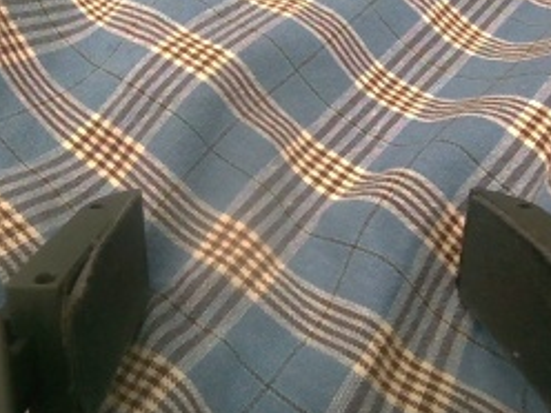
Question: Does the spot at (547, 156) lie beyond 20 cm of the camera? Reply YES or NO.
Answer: NO

